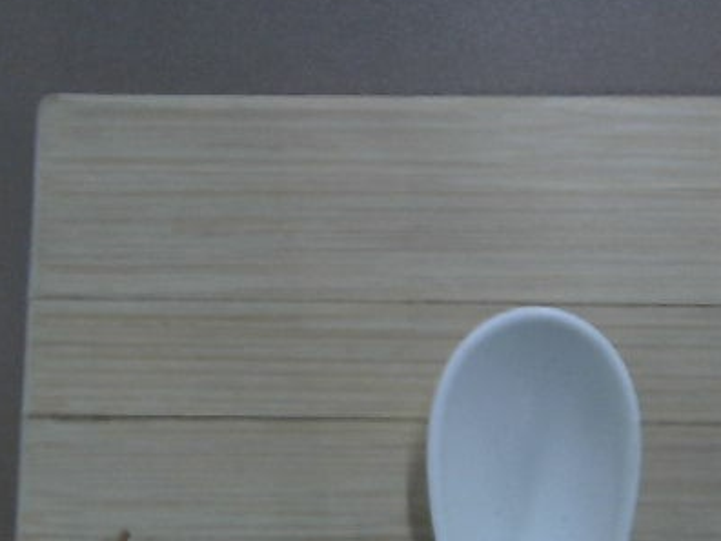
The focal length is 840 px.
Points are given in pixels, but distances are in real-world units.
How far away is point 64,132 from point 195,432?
0.07 meters

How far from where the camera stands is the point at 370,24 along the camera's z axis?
18.2cm

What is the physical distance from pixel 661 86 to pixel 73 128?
0.396 ft

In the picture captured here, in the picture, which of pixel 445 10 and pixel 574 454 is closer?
pixel 574 454

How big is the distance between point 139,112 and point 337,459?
8.0cm

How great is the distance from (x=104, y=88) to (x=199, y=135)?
28 millimetres

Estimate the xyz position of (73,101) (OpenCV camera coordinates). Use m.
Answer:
(-0.057, -0.034, 0.175)

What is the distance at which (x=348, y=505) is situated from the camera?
6.30 inches

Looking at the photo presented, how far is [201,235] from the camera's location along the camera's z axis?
6.65 inches

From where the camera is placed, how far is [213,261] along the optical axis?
0.551 ft

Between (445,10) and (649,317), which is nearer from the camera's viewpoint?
(649,317)

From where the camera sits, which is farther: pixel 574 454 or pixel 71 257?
pixel 71 257

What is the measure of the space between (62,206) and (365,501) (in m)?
0.08

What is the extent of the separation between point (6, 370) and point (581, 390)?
11.6 centimetres

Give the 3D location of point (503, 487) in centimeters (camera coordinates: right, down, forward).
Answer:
(2.6, 3.9, 15.0)

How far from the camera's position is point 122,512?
0.535 feet

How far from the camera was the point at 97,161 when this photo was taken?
0.17 m

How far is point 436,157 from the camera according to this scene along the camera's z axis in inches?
6.60

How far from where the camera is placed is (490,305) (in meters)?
0.16

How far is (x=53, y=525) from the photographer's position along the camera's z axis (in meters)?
0.16

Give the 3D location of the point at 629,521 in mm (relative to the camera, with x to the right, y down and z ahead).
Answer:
(48, 45, 146)
